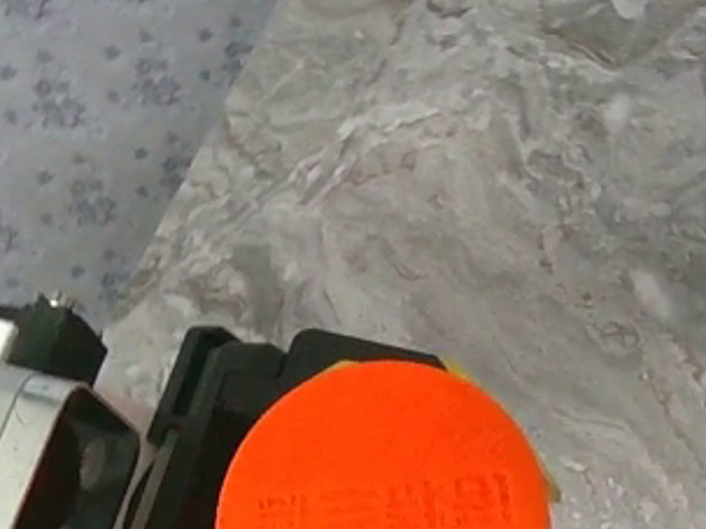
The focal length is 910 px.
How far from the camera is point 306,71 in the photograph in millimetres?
703

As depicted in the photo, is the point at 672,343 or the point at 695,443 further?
the point at 672,343

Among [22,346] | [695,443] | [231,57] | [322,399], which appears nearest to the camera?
[322,399]

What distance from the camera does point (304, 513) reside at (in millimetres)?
131

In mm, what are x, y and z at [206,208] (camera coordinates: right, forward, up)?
(-114, 719, 43)

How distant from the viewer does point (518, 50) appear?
0.562 metres

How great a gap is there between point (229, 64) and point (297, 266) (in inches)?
11.29

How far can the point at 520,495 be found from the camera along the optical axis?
0.127m

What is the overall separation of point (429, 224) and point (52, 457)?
40.3cm

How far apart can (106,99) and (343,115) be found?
9.20 inches

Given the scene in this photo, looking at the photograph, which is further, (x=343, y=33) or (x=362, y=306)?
(x=343, y=33)

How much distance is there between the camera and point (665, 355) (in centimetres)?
41.7

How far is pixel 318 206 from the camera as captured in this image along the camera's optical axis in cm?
63.0

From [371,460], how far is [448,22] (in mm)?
522

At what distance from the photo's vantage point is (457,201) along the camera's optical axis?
0.544m

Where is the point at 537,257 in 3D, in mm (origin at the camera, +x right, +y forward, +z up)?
(99, 489, 3)

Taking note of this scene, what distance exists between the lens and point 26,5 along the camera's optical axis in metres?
0.715

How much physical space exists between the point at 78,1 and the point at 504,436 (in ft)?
2.266

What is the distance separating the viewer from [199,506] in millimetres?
219

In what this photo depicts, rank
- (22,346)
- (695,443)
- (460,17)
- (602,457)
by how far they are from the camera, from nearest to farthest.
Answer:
(22,346) → (695,443) → (602,457) → (460,17)

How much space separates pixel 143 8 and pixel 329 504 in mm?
705

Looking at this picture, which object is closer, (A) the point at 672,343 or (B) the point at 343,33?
(A) the point at 672,343

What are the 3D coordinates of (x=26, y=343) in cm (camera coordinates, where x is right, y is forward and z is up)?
(-6.6, 18.3, -1.6)
